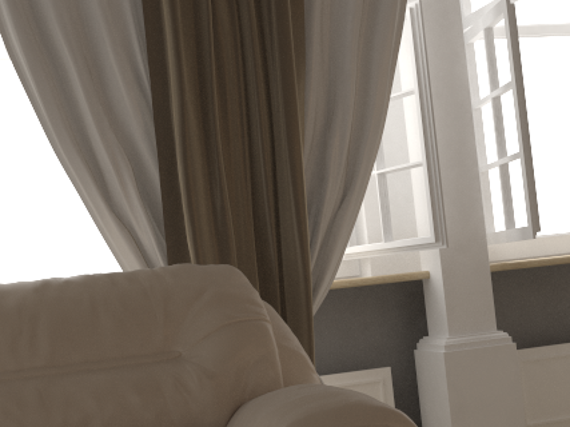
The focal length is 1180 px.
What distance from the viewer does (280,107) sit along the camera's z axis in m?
3.87

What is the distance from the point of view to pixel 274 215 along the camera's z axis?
3900 mm

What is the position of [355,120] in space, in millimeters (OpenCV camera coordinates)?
(246, -321, 4093)

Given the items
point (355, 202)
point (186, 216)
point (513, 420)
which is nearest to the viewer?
point (186, 216)

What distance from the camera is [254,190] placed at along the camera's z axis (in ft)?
12.8

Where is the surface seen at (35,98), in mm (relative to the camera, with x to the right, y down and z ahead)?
(-789, -366, 3780)

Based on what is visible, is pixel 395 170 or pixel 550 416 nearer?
pixel 395 170

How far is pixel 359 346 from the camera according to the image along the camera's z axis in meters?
4.73

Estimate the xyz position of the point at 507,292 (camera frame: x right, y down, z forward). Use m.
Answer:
(0.93, 0.33, 4.92)

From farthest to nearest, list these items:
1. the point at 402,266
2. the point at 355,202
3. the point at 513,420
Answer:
the point at 402,266, the point at 513,420, the point at 355,202

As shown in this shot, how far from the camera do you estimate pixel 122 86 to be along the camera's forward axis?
3818mm

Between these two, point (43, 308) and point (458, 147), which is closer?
point (43, 308)

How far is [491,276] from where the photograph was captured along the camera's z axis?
491 centimetres

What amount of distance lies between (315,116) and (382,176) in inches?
25.5

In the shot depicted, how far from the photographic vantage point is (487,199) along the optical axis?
16.4ft

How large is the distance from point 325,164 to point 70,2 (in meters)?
0.99

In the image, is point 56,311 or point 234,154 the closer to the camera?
point 56,311

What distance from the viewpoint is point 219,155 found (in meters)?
3.79

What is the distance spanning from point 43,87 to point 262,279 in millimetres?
931

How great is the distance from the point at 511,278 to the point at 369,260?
64 centimetres

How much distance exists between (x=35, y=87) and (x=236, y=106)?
64 centimetres

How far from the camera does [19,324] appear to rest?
2.97 meters

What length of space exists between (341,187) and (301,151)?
0.24 meters
